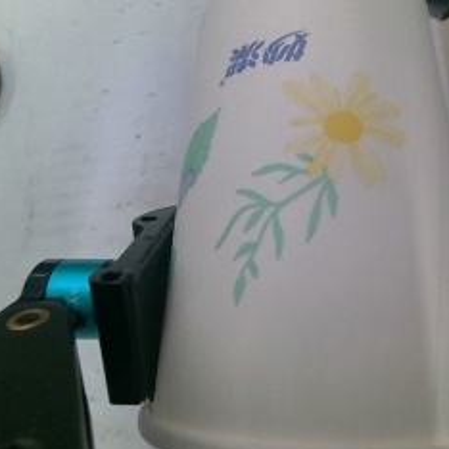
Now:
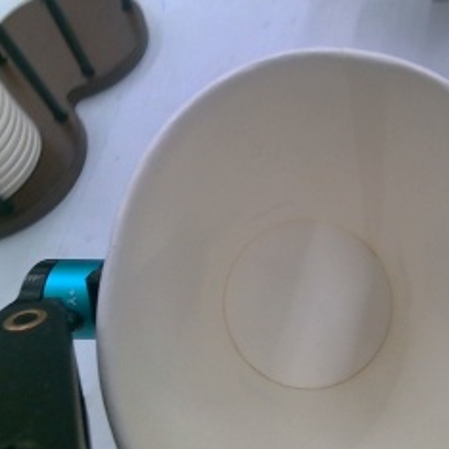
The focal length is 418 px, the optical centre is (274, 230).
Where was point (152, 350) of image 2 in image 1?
out of view
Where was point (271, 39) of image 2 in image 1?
[123, 58]
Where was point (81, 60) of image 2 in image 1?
out of view
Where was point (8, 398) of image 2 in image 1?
on the gripper
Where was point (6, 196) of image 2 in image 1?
out of view
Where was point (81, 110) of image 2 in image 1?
out of view
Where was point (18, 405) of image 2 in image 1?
on the gripper
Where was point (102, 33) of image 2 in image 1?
out of view
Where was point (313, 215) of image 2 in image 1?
hidden
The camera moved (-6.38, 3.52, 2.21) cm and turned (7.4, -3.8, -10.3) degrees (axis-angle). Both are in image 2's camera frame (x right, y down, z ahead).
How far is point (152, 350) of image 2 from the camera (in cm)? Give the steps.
Match in image 1: out of view, so can't triangulate
Depth by eye ≈ 8.3 cm
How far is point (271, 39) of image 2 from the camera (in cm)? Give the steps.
Match in image 1: (123, 58)
Lens distortion: small
Corrected for the turn = (123, 58) rotated by (-7.4, 3.8, 10.3) degrees = (186, 101)
Shift in x = 186 - 271 = -85 px
Pixels from centre = 186 - 274 = -88 px
Depth = (focal length * move right - pixels from centre * move ahead) / shift = (418 * (-6.38) - (-88) * 2.21) / (-85) = (-2666.84 - (-194.48)) / (-85) = -2472.36 / (-85) = 29.1 cm
